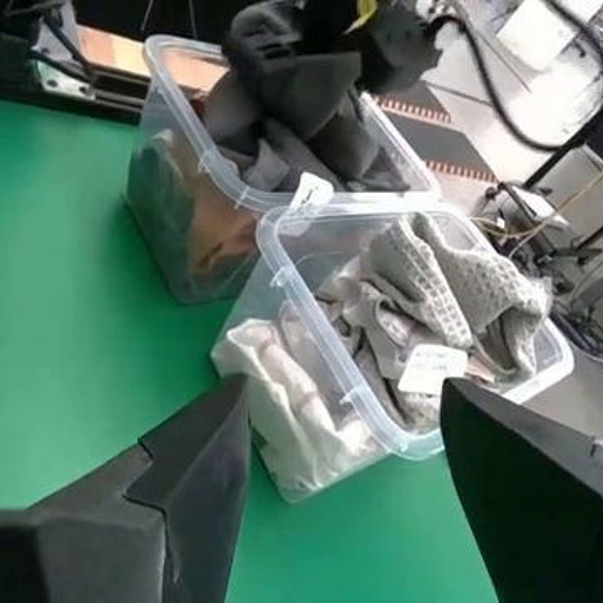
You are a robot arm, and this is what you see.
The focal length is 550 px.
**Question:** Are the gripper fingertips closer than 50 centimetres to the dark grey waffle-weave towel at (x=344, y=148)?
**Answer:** Yes.

